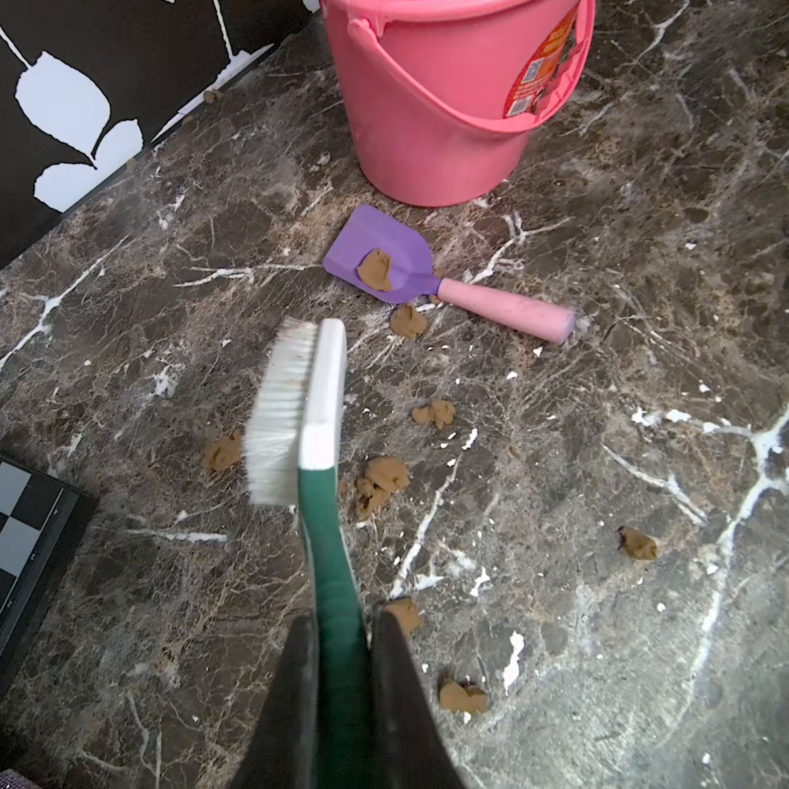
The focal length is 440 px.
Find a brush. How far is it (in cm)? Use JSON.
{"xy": [294, 423], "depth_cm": 13.2}
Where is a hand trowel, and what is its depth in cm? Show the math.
Position in the image: (373, 231)
Edges: (339, 233), (537, 337)
Span in the image = √((537 - 339)² + (337 - 233)²) = 224 px
Real span ≈ 18.1 cm
Distance = focal length · real span / span in the image = 440 · 18.1 / 224 = 35.6 cm
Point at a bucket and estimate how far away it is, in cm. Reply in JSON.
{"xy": [448, 70], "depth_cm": 26.4}
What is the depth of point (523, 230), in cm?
38.4
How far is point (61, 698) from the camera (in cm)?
31.3
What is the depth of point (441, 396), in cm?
34.4
